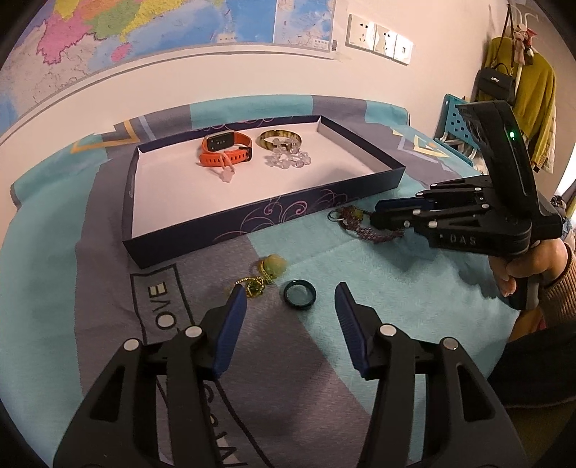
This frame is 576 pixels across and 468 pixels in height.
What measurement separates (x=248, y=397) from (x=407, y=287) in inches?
5.54

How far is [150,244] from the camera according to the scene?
0.13m

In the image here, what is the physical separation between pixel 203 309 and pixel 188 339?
0.213 ft

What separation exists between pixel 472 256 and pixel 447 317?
0.10 metres

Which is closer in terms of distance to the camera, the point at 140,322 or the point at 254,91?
the point at 140,322

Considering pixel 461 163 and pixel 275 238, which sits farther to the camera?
pixel 461 163

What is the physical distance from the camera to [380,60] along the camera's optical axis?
0.41m

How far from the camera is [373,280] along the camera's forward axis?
0.16 metres

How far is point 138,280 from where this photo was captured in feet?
0.44

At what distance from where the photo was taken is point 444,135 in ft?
2.34

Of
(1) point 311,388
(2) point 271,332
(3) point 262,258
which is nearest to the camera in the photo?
(1) point 311,388

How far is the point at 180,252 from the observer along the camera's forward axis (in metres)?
0.15

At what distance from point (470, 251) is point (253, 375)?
6.33 inches

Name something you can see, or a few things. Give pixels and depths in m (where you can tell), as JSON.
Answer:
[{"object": "tortoiseshell bangle", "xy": [280, 139]}, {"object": "tray", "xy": [252, 223], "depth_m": 0.172}, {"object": "dark ring", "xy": [299, 293]}, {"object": "pale green bead", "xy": [268, 271], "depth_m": 0.149}, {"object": "pink charm", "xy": [227, 172], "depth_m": 0.225}, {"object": "clear crystal bracelet", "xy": [288, 159]}]

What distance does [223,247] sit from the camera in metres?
0.17

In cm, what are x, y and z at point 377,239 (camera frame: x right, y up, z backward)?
(7.9, -0.6, -18.9)

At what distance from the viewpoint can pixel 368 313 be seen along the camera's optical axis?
0.292 feet

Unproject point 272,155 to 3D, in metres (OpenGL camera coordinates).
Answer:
(-0.023, 0.101, -0.277)
